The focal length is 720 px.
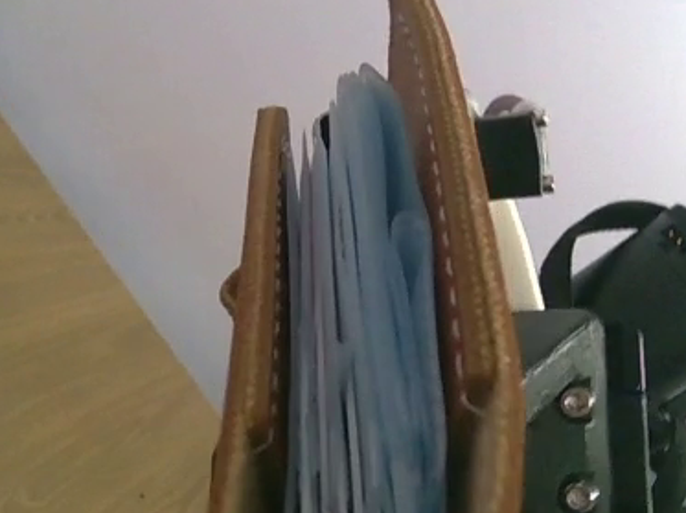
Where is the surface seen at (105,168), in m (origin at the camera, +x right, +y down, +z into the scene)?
(-0.250, -0.093, 0.762)

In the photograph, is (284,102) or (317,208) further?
(284,102)

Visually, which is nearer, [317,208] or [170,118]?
[317,208]

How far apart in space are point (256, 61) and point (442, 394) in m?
0.694

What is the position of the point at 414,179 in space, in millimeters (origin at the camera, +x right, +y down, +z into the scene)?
(8, -9, 80)

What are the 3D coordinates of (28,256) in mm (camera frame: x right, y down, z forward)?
(-270, 0, 619)

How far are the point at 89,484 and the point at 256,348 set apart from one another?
49.8 cm

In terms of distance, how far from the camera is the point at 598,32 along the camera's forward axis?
0.650 meters

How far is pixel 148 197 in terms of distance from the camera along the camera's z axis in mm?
755

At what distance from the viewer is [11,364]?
1.710ft

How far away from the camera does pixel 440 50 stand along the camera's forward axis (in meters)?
0.083

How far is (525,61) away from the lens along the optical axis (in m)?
0.666

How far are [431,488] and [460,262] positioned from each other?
20 millimetres

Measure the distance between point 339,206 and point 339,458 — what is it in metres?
0.027

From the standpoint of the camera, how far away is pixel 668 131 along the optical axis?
647mm

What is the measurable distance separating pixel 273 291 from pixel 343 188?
1.4cm

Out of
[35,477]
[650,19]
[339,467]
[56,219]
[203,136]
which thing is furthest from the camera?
[203,136]

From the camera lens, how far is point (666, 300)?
24.5 centimetres

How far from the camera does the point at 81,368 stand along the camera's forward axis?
0.583 m

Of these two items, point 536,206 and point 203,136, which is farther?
point 203,136

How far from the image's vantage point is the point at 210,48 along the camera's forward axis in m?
0.728

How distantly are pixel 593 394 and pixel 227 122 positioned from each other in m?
0.607

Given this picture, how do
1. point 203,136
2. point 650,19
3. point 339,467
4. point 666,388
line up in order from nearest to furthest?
point 339,467
point 666,388
point 650,19
point 203,136
